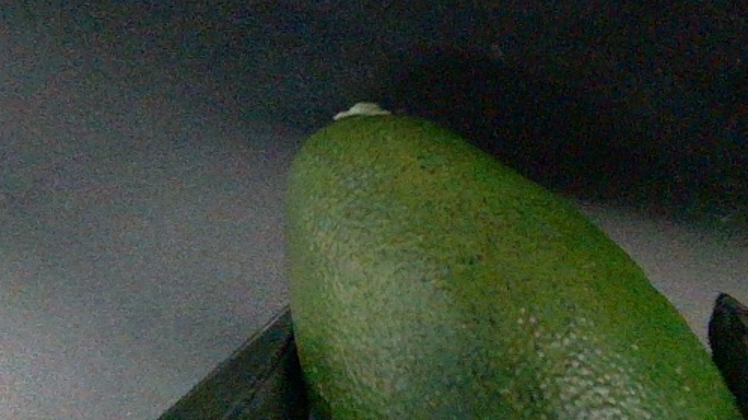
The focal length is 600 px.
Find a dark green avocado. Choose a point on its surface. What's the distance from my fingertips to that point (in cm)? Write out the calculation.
Where the fingertips would meet: pixel (499, 312), depth ≈ 10.0 cm
Dark green avocado: pixel (498, 337), depth ≈ 6.6 cm
Ahead = object depth - fingertip depth = 6.6 - 10.0 = -3.4 cm
Right of the fingertips ≈ -0.3 cm
Down from the fingertips ≈ -0.5 cm
Straight-line distance = √(ahead² + right² + down²) = √((-3.4)² + (-0.3)² + (-0.5)²) = 3.4 cm
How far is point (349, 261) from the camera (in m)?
0.075
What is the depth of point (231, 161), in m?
0.116
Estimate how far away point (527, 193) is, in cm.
8.0
